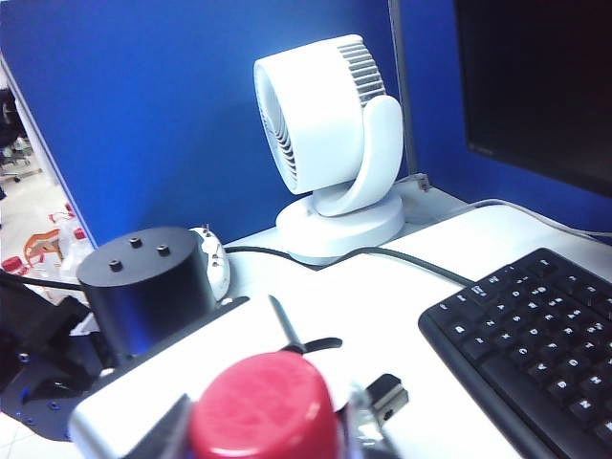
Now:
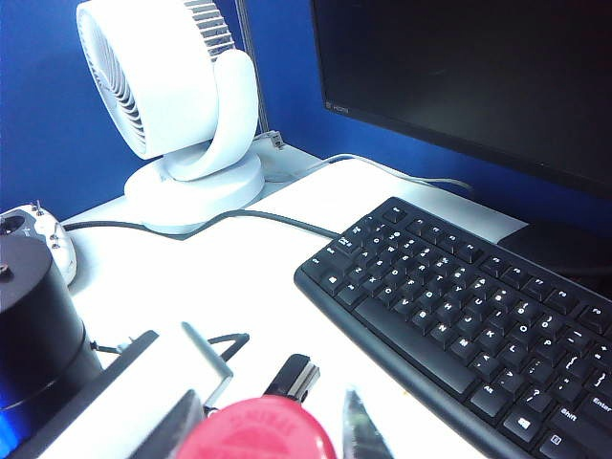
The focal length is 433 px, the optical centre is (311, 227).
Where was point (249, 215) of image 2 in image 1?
[381, 253]
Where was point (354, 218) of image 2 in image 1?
[493, 267]
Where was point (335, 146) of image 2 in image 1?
[485, 191]
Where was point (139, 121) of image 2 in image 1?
[292, 160]
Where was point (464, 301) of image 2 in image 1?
out of view
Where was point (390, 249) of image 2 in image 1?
[531, 305]
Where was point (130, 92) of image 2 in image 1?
[288, 134]
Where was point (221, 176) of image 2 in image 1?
[361, 214]
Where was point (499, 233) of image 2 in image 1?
out of view
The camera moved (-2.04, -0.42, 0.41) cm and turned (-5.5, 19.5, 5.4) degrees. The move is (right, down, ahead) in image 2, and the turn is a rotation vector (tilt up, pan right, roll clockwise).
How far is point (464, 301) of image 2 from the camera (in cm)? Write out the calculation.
In image 1: out of view, so can't triangulate
Estimated depth ~ 35.7 cm
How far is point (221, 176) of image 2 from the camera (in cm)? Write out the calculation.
In image 1: (361, 214)
Lens distortion: small
Corrected for the turn = (361, 214) rotated by (5.5, -19.5, -5.4) degrees = (208, 173)
Shift in x = 208 - 221 = -13 px
Pixels from centre = 208 - 311 = -103 px
Depth = (focal length * move right - pixels from centre * move ahead) / shift = (433 * (-2.04) - (-103) * 0.41) / (-13) = (-883.32 - (-42.23)) / (-13) = -841.09 / (-13) = 64.7 cm
